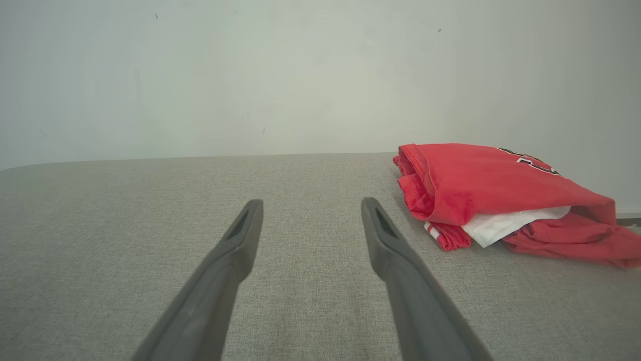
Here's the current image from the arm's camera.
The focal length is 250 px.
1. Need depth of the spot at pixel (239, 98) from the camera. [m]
About 0.564 meters
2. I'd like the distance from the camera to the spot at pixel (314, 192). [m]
About 0.327 meters
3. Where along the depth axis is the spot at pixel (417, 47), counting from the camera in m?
About 0.510 meters
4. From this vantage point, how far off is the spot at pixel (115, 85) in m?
About 0.548 meters
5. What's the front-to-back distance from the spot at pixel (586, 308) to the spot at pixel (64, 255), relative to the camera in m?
About 0.049 meters
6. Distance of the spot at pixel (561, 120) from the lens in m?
About 0.582 meters
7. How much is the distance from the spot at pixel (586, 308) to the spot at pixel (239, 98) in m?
About 0.637 meters
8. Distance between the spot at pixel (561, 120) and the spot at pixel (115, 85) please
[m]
About 1.068 meters
